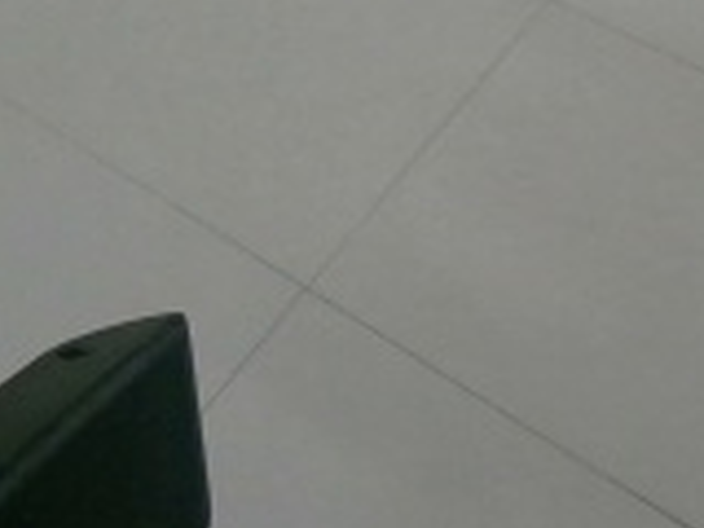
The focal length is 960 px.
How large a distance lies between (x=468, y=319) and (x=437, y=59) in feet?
0.22

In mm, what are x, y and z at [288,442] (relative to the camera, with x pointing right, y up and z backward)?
(-12, -35, -195)

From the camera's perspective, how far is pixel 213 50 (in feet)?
0.81

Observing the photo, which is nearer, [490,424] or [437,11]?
[490,424]

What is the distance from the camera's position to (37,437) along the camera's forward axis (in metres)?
0.08

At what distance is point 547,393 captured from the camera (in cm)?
18.6

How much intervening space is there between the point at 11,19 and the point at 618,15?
153 mm

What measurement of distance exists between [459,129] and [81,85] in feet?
0.31

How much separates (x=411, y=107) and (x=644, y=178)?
0.187 feet

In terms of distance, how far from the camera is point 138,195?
0.761 feet

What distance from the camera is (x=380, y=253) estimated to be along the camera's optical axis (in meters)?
0.21

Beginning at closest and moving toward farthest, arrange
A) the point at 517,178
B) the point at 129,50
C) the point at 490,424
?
the point at 490,424 < the point at 517,178 < the point at 129,50

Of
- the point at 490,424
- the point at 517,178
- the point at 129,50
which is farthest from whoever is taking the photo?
the point at 129,50

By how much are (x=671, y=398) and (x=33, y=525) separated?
135mm

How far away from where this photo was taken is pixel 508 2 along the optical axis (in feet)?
0.77

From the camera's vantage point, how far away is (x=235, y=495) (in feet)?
0.63

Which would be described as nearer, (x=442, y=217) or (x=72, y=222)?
(x=442, y=217)

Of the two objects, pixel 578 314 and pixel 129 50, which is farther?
pixel 129 50

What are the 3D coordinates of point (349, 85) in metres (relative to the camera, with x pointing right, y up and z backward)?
(0.001, 0.042, -0.233)

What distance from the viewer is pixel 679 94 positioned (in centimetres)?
21.0

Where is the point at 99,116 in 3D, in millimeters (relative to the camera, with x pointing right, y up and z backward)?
(-57, 34, -246)

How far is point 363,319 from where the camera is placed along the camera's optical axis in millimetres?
204

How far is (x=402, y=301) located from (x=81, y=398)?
12.6 cm
